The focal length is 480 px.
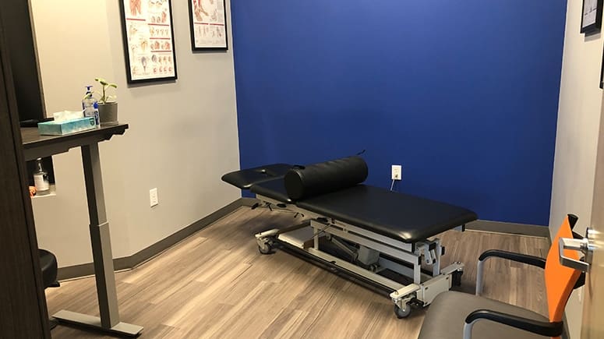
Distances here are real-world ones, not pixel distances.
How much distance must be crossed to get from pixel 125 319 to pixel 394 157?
7.26ft

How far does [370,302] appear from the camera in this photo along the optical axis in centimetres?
261

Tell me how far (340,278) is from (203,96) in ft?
5.80

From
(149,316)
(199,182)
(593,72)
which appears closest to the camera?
(593,72)

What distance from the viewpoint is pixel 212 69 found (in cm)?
379

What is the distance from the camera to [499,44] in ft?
10.7

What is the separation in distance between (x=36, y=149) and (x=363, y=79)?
2.46 meters

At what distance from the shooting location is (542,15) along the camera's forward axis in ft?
10.3

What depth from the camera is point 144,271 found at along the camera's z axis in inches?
120

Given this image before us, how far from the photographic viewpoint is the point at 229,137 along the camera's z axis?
13.4ft

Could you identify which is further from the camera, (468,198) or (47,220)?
(468,198)

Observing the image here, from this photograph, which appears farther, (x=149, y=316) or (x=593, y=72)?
(x=149, y=316)

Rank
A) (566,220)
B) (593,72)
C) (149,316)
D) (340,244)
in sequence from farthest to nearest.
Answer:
(340,244)
(149,316)
(593,72)
(566,220)

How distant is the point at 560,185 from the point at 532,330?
1.80 metres

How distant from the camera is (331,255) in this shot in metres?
3.07

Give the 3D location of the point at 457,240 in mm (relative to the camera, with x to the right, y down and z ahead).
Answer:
(1106, 503, 3400)

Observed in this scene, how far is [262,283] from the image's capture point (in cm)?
287

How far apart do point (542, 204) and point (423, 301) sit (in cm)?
146

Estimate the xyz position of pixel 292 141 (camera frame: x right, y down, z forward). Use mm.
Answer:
(-79, -237, 4051)

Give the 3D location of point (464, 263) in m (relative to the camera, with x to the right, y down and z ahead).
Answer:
(1.03, 0.60, 3.03)

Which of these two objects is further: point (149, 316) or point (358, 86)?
point (358, 86)

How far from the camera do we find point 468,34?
10.9 feet

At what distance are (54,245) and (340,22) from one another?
98.5 inches
